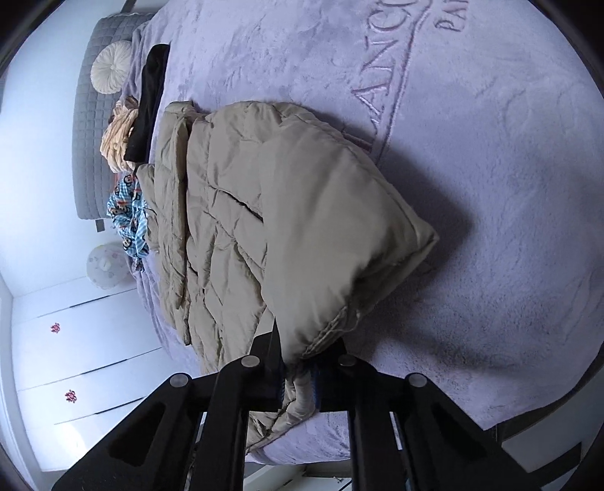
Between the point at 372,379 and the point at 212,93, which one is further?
the point at 212,93

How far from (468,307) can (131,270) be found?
1693mm

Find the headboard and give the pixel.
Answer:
[88,125]

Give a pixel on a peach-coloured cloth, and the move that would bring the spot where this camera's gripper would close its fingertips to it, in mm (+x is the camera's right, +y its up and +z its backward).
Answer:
(116,139), offset (-875, 618, -643)

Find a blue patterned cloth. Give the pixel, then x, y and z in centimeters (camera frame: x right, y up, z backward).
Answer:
(128, 219), at (-73.4, 17.3, -81.9)

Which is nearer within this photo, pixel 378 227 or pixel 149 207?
pixel 378 227

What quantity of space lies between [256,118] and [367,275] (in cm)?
14.1

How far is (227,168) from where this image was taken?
8.14 inches

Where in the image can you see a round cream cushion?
[111, 71]

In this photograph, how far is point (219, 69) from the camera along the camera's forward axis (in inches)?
8.87

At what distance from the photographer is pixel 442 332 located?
86 mm

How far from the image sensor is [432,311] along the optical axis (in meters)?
0.090

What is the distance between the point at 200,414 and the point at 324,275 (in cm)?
6.6

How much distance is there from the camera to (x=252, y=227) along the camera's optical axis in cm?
17.8

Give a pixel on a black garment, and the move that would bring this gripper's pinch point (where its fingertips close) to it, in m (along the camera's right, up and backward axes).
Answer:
(149,101), offset (-0.474, 0.545, -0.385)

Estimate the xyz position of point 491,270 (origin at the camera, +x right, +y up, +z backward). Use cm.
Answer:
(7.7, -0.5, -6.7)

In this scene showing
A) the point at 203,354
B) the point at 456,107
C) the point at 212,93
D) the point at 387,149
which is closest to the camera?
the point at 456,107

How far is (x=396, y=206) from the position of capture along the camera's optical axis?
68 millimetres

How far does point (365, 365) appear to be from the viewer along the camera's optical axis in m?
0.077

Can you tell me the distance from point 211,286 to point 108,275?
7.313 feet

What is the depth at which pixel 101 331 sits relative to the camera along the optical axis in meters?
1.536

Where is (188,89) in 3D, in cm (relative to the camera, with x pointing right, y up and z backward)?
(-20.3, 32.1, -32.0)
